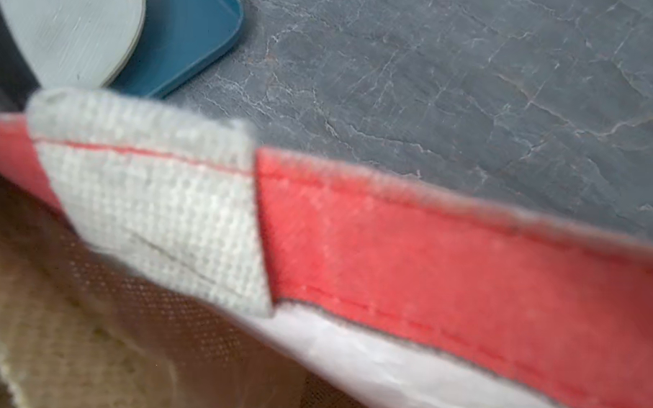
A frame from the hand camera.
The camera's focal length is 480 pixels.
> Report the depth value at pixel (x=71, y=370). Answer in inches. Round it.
The depth is 3 in.
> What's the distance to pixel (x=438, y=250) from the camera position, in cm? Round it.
Its depth is about 6 cm.
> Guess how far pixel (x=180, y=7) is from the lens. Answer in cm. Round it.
Somewhere near 42 cm.
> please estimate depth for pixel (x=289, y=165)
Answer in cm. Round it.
Around 6 cm.
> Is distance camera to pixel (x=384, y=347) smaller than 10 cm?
yes
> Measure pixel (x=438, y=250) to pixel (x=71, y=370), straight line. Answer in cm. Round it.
roughly 6 cm
